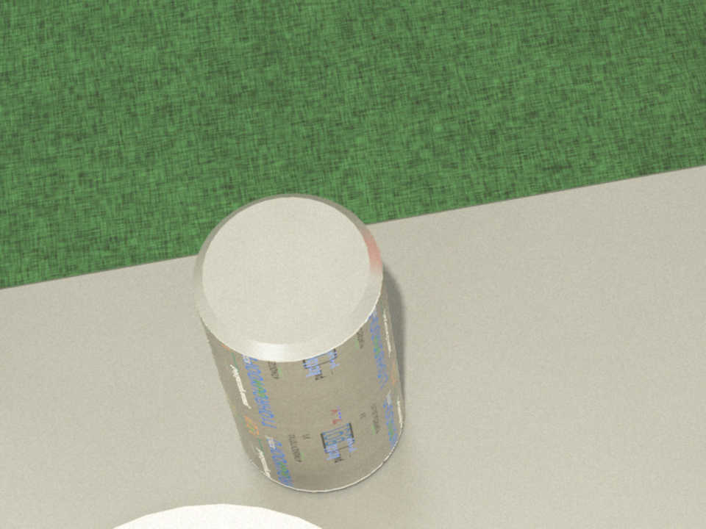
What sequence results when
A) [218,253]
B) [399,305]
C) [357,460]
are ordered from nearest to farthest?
[218,253], [357,460], [399,305]

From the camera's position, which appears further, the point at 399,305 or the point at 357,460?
the point at 399,305

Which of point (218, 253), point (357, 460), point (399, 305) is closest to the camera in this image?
point (218, 253)

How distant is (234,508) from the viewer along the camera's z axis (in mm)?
770

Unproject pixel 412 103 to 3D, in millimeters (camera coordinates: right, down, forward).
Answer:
(49, -132, 1663)

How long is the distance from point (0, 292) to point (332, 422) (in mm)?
185

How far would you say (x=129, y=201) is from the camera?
1641 mm

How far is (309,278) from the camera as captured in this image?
69.3 cm

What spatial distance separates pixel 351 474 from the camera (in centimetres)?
77.4

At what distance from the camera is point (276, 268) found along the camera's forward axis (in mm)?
696

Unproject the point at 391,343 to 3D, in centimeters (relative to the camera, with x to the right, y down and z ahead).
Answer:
(1.4, 2.9, 73.6)

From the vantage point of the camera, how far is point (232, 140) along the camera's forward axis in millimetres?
1661

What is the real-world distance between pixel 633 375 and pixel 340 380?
0.148 metres

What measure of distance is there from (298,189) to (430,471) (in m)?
0.861

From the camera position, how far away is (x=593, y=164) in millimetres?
1620

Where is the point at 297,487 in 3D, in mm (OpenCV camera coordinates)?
(-21, 86, 780)

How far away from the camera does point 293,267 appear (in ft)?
2.282

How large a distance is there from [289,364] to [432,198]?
0.940m

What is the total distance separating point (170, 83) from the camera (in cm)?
169.4

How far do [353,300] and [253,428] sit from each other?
8.5cm

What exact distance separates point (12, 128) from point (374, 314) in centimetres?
104.2

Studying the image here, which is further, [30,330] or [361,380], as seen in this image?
[30,330]

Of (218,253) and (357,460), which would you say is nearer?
(218,253)
